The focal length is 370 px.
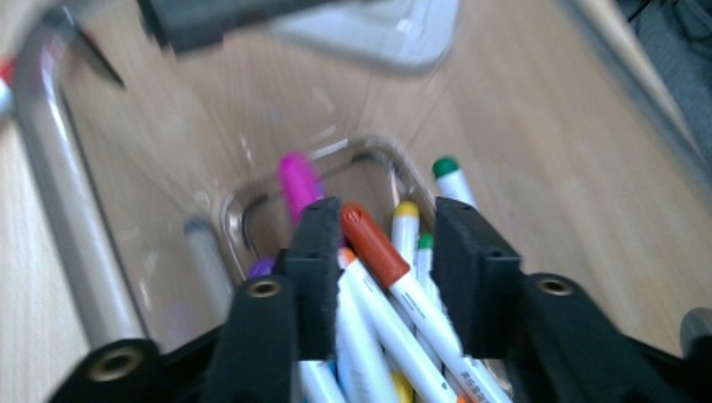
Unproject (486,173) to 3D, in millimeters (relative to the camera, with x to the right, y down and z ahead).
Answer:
(88, -19, 246)

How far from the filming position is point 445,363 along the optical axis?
0.176m

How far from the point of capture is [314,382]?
16.0 cm

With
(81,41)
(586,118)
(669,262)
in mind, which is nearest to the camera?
(81,41)

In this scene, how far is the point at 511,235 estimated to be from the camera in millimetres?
236

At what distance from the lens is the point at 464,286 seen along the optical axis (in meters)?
0.078

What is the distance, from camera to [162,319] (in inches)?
7.36

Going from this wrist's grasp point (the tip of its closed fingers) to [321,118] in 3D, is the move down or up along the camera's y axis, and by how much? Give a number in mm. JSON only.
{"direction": "up", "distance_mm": 61}

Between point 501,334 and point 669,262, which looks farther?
point 669,262

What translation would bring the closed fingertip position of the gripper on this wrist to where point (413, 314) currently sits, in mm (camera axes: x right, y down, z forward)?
(20, 50, 68)

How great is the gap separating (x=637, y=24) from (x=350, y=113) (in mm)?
1614

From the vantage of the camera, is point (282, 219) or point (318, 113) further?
point (318, 113)

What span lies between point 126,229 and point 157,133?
5.9cm

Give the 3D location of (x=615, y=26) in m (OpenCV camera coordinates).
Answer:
(0.226, -0.152, 0.314)

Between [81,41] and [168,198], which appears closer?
[168,198]

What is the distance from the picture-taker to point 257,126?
0.228m

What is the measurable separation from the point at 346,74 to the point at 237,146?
9.0 cm

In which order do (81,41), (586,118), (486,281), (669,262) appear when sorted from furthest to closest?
1. (586,118)
2. (669,262)
3. (81,41)
4. (486,281)

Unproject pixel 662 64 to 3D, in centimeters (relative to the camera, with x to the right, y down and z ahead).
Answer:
(109.1, -48.7, 128.8)

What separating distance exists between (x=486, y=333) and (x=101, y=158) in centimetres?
22.2

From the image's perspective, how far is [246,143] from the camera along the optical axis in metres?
0.224

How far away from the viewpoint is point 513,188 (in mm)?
247

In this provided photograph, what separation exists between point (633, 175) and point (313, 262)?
0.960 feet

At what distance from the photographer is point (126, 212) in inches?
7.87

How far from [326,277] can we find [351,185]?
6.08 inches

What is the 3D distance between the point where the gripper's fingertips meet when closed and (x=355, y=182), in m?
0.117

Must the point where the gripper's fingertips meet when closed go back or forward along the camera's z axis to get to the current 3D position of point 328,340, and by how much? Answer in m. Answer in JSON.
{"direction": "back", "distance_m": 0.037}
